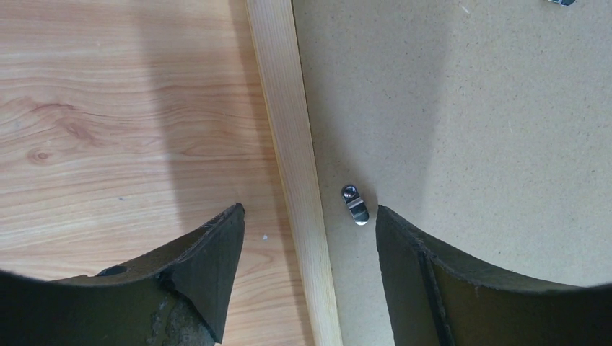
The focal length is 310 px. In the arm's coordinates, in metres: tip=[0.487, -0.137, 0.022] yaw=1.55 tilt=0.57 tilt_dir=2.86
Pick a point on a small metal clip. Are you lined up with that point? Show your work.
Small metal clip: at (353, 201)
Going straight down, the gripper lands at: (308, 212)
Offset right in the image ≈ 0.024 m
Offset up in the image ≈ 0.002 m
Image right, in the arm's axes = (cos(yaw), sin(yaw)) = (cos(1.55), sin(1.55)) = (0.021, 1.000)
Image up, in the arm's axes = (-sin(yaw), cos(yaw)) = (-1.000, 0.021)
Move = offset right * image right + offset up * image up = 0.024 * (0.021, 1.000) + 0.002 * (-1.000, 0.021) = (-0.001, 0.024) m
New position = tip + move = (0.487, -0.137) + (-0.001, 0.024) = (0.486, -0.113) m
Distance to move = sqrt((-0.001)^2 + 0.024^2) = 0.024 m
Lined up (within 0.02 m)? 0.024 >= 0.02, so no
